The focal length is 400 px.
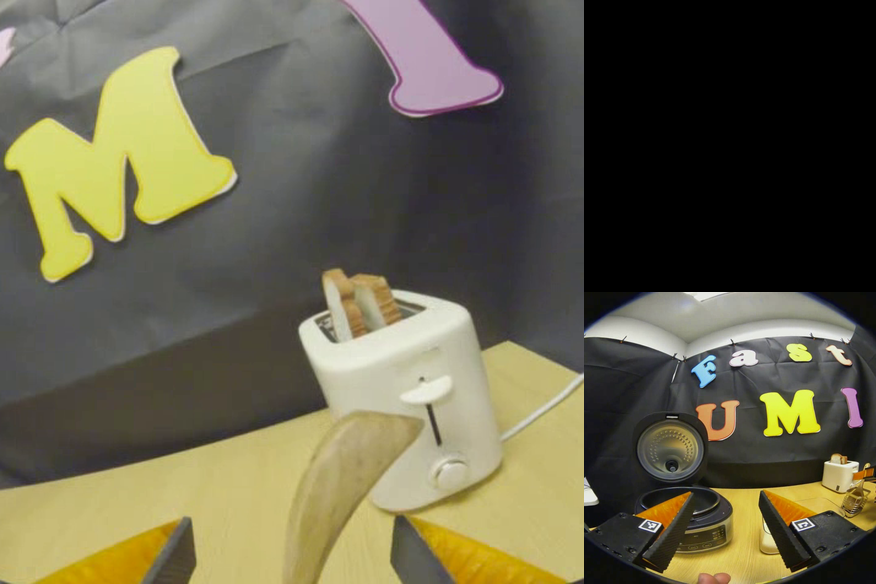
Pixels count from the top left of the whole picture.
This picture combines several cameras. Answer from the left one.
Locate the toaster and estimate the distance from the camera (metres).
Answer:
(407,389), 0.262 metres

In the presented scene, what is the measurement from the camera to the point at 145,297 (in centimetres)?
53.7

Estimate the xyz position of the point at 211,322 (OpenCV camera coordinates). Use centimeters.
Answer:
(-10.6, 4.4, 52.9)

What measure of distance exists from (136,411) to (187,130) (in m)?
0.47

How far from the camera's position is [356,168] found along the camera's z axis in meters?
0.47

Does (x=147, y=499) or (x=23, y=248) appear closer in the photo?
(x=147, y=499)

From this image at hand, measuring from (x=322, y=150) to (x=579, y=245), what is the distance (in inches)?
14.27

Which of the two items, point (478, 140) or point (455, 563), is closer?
point (455, 563)

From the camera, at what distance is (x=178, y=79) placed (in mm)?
479

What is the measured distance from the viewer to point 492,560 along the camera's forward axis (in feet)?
0.27

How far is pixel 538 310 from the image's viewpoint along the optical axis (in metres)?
0.48

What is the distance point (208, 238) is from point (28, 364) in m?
0.41

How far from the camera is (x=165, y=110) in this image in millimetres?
489

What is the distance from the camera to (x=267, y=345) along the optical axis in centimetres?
53.0

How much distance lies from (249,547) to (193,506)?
4.99 inches

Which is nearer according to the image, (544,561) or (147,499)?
(544,561)

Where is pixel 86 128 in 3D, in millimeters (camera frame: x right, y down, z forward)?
(-300, -302, 514)

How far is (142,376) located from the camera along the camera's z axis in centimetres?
55.7
